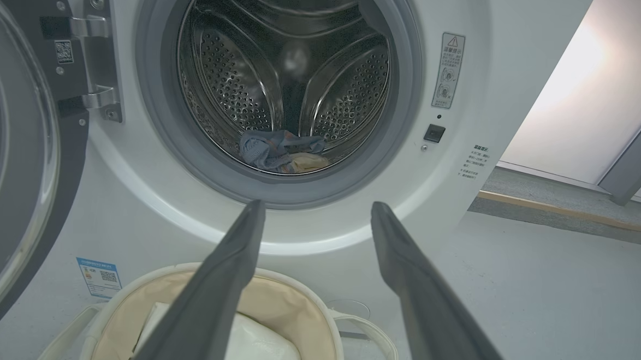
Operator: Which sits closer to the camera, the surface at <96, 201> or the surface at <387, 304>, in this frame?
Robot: The surface at <96, 201>
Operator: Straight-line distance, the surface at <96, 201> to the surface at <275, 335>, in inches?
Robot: 13.8 inches
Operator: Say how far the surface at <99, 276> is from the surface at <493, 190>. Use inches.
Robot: 54.6 inches
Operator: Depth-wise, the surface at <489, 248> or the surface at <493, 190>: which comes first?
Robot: The surface at <489, 248>
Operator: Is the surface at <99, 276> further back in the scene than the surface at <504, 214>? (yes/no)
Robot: No
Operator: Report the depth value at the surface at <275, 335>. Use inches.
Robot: 18.4 inches
